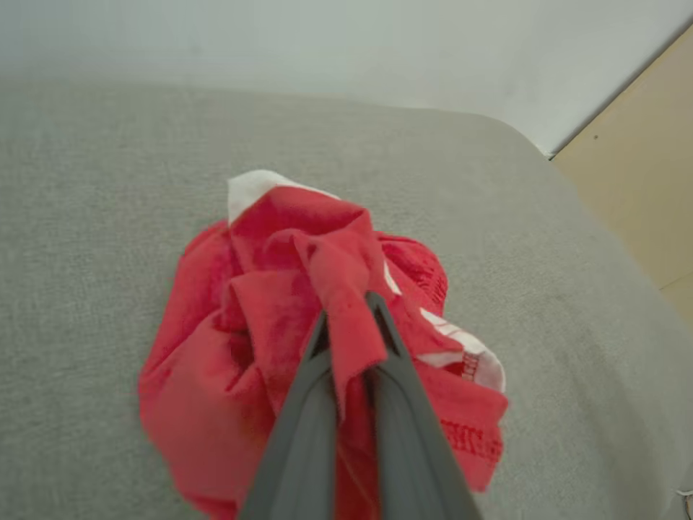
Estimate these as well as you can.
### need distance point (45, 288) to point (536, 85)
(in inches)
40.7 inches

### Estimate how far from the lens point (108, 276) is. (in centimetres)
17.6 centimetres

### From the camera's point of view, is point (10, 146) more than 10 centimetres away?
yes

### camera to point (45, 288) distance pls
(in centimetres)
16.2 centimetres

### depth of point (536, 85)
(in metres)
0.864 metres

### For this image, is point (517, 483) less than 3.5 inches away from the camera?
no

